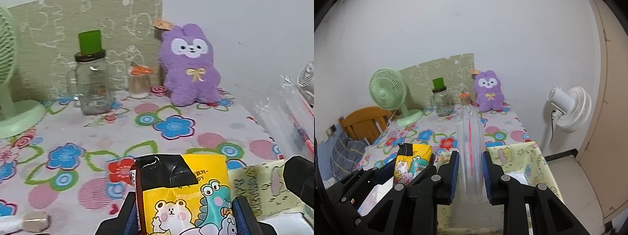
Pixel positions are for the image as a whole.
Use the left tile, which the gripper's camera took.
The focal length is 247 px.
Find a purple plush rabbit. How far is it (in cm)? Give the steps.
Position in the image: (191, 65)
Edge pixels: (158, 65), (214, 61)
Apparent size = √((214 - 158)² + (65 - 61)²) = 56 px
Real size ≈ 13.7 cm
Distance from the camera = focal length · real size / apparent size = 247 · 13.7 / 56 = 60.4 cm
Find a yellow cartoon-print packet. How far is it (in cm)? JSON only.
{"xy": [193, 233], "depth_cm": 9.8}
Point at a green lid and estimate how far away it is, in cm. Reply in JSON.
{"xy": [90, 43], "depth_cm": 46.3}
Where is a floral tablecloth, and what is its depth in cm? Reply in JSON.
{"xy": [63, 161], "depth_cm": 39.0}
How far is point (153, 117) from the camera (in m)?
0.525
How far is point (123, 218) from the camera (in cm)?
9.4
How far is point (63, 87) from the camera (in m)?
0.616
